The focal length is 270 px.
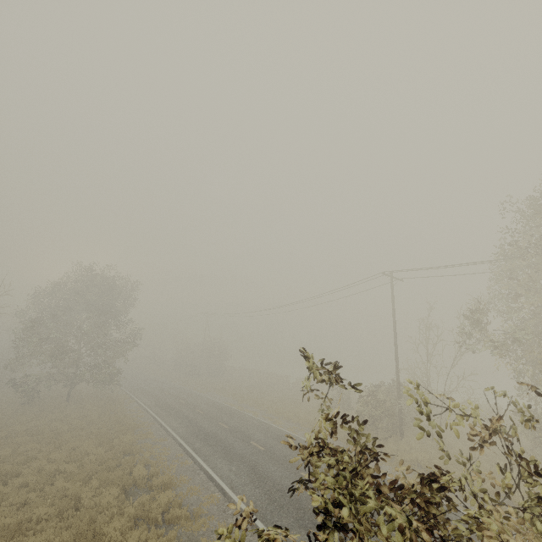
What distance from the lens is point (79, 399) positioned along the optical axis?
28969mm

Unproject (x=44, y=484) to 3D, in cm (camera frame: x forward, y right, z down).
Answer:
(1223, -1022, 965)

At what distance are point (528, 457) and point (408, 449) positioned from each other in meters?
6.91

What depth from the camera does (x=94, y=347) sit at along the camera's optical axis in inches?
1225

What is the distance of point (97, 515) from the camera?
1021 centimetres

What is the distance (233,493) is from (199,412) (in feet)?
46.4

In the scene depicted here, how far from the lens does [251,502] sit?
364 centimetres

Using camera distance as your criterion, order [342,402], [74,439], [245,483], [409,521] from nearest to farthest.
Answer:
[409,521] → [245,483] → [74,439] → [342,402]

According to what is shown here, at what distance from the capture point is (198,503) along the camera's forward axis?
11156mm

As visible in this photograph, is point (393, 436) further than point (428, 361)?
No

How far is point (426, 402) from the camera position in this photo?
3764 millimetres

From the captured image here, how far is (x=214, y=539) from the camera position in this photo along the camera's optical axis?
9.12 m

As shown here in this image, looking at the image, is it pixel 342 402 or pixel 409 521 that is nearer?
pixel 409 521

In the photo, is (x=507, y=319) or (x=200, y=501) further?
(x=507, y=319)

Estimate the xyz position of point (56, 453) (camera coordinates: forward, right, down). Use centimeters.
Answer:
(1457, -1154, 981)

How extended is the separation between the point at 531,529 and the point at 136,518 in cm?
1245

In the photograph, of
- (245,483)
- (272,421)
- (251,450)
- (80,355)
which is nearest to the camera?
(245,483)

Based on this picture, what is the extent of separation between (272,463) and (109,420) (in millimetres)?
15101

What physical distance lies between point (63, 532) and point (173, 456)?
701 centimetres

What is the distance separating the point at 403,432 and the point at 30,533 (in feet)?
66.2

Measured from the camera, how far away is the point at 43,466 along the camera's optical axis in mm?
13734
